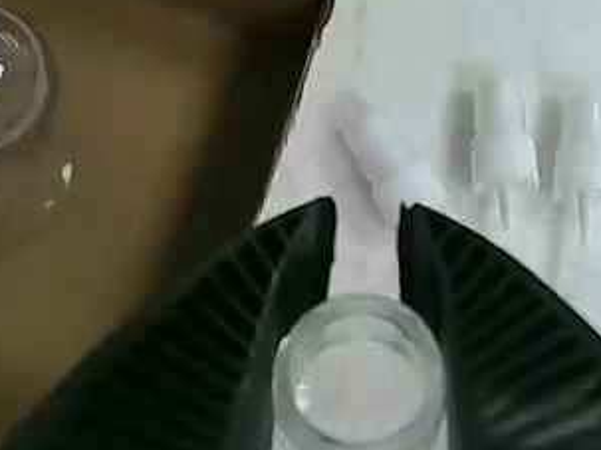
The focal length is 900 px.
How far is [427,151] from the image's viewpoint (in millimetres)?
330

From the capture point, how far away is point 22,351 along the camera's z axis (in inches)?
12.53

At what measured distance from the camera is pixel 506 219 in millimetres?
320

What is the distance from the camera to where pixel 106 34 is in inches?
13.83

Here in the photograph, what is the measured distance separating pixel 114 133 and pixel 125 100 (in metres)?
0.014

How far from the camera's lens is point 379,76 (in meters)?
0.338

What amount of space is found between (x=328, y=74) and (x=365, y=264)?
75 mm

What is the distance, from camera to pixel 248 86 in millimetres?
349

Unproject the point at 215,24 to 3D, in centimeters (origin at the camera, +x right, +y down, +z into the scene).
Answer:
(-3.4, -7.9, 35.3)

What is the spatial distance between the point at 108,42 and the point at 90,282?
0.093m

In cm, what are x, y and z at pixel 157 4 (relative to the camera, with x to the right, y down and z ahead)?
(-5.6, -8.7, 35.4)

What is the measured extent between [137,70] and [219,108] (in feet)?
0.112

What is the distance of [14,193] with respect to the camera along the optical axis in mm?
327

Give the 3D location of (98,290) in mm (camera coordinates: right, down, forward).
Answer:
(-69, 22, 324)

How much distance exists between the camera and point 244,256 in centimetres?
12.4

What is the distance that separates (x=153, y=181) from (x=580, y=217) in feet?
0.516

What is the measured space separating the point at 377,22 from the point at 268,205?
3.37 inches

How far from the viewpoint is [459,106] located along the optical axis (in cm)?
33.6
